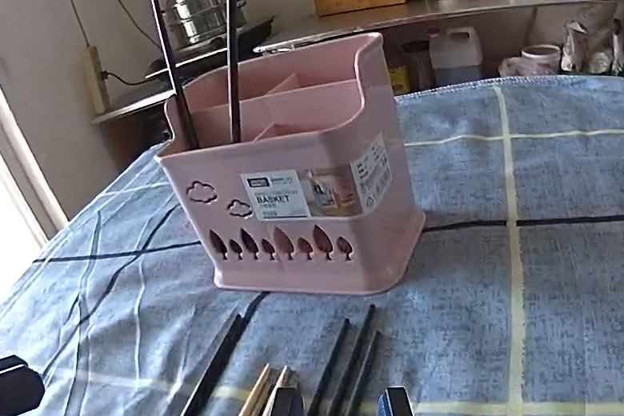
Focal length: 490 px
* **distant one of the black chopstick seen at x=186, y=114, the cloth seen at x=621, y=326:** black chopstick
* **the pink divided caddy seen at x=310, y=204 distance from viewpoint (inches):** 11
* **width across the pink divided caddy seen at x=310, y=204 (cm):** 15
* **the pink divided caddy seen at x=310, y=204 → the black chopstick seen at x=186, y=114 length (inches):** 5
